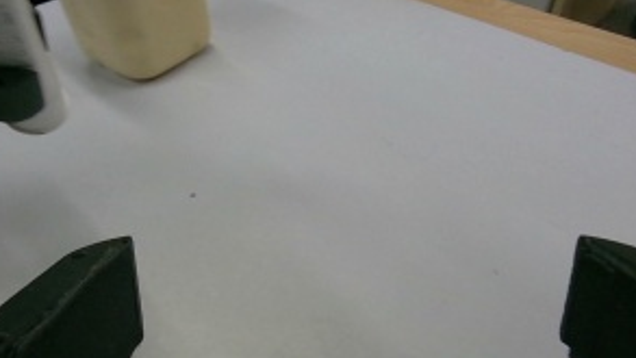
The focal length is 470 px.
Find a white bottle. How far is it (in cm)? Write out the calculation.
Position in the image: (135, 9)
Opposite edges: (70, 21), (207, 21)
Size in the image = 207 - 70 = 137 px
Actual size ≈ 9.4 cm
Depth = focal length × actual size / size in the image = 470 × 9.4 / 137 = 32.2 cm
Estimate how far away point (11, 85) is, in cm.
16.3
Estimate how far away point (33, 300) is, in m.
0.07
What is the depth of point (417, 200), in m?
0.25
